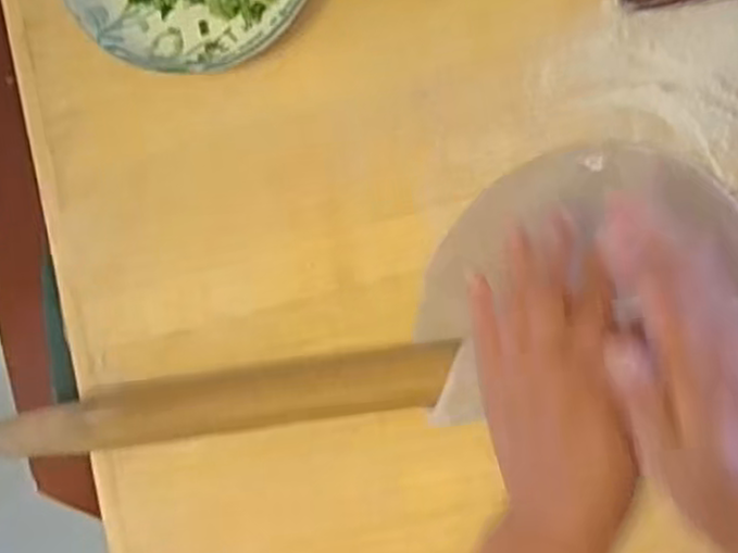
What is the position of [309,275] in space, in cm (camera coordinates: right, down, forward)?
(-3.8, -0.1, 52.3)

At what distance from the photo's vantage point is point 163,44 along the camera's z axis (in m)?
0.54

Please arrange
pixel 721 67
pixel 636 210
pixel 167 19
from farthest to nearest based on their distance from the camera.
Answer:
pixel 167 19 → pixel 721 67 → pixel 636 210

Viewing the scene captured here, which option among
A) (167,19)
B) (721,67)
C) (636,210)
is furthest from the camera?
(167,19)

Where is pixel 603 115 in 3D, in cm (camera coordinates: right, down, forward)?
(14.5, -9.9, 48.1)

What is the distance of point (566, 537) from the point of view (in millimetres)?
368

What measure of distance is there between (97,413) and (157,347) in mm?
57

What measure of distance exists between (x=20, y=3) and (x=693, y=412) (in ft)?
1.69

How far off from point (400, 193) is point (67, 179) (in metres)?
0.23

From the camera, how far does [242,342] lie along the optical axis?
0.53 metres

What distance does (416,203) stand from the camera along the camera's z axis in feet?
1.67

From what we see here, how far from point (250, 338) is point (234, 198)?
0.09 m

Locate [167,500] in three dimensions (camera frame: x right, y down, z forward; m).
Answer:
(-0.130, 0.145, 0.540)

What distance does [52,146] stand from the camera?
1.838 ft

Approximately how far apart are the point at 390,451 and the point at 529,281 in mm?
181

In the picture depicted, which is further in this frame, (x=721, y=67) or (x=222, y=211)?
(x=222, y=211)

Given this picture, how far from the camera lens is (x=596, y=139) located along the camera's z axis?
48.1 cm

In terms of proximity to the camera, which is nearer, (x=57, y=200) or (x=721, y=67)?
(x=721, y=67)

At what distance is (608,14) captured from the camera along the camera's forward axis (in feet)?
1.59

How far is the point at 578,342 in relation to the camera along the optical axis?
36.7 centimetres

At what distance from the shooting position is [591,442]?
1.183 ft

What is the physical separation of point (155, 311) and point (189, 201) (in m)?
0.08

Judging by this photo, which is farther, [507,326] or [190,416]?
[190,416]
